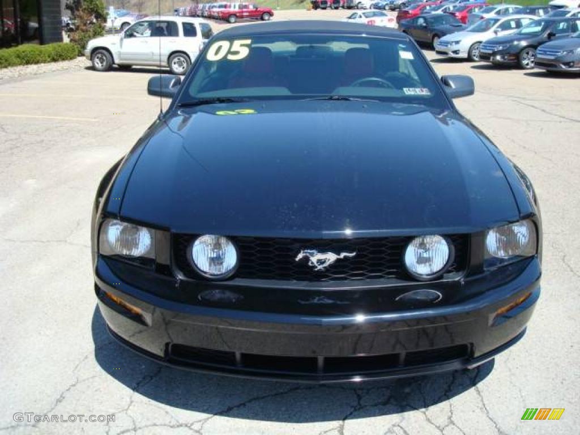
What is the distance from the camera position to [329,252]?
2.38 metres

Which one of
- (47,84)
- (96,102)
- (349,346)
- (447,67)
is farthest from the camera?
(447,67)

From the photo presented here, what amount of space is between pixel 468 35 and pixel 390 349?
20.8 m

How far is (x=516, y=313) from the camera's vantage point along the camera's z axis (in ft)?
8.38

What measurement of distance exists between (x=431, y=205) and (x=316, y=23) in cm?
265

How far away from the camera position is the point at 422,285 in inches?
94.3

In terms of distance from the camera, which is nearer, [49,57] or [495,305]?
[495,305]

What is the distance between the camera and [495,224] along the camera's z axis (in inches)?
97.5

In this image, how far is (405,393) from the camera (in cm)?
280

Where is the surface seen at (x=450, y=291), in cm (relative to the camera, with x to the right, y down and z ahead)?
(63, 29, 241)

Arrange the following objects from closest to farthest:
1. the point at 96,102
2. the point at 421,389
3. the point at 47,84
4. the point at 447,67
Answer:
the point at 421,389 < the point at 96,102 < the point at 47,84 < the point at 447,67

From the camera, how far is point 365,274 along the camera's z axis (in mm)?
2420

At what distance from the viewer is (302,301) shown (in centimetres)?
234

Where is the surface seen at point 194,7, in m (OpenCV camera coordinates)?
(-9.34, -20.60, 60.09)

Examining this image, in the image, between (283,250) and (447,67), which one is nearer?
(283,250)

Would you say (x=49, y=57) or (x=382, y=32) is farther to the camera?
(x=49, y=57)

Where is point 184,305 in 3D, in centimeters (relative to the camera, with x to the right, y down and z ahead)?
(-41, 34, 240)

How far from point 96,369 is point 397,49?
289 centimetres

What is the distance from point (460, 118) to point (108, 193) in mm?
2098

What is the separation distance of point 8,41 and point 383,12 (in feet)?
65.6

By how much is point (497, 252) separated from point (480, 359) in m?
0.45

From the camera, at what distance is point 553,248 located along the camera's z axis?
14.7 ft

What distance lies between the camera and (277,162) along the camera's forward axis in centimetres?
282
